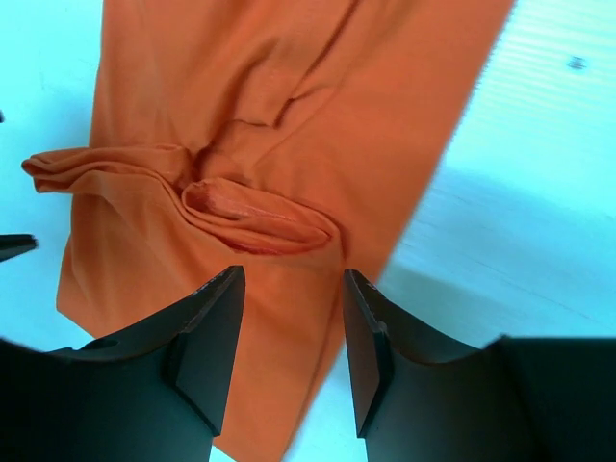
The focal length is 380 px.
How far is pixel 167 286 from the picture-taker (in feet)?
0.834

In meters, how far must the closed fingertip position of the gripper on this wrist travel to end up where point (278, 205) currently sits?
0.071

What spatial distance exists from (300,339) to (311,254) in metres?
0.058

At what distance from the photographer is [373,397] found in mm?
81

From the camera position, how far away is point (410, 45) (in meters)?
0.170

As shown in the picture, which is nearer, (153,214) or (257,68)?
(257,68)

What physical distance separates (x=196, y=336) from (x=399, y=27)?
16.0 centimetres

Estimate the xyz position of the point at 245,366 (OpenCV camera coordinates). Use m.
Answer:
(-0.041, 0.085, 0.248)

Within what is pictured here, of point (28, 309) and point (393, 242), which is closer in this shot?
point (393, 242)

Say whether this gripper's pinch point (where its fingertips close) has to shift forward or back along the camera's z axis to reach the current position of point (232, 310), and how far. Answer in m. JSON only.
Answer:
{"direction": "back", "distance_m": 0.021}

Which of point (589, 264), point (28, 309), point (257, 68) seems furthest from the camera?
point (28, 309)

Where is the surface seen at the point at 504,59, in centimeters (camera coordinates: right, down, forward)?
(8.3, -7.5, 15.7)

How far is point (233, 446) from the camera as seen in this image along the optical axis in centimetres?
26.4

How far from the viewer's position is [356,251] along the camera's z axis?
0.669ft

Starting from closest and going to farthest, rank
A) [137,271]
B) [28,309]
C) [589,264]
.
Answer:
[589,264] < [137,271] < [28,309]

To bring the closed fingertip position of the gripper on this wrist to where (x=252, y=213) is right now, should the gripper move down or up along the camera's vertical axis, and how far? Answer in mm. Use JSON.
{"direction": "up", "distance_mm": 30}

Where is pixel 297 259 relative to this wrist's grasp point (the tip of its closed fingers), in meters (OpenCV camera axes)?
(0.001, -0.004, 0.059)

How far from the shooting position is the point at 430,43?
16.7 cm

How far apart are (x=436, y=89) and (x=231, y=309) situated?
132mm

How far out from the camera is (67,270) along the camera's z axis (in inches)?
11.37

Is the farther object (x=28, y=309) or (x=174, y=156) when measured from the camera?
(x=28, y=309)

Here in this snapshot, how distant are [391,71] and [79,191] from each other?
20.3cm

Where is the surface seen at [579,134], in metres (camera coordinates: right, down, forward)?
(0.111, -0.042, 0.152)

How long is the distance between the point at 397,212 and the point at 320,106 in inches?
2.63

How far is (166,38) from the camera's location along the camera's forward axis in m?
0.210

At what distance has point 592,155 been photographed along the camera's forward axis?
152mm

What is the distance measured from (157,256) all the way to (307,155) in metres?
0.122
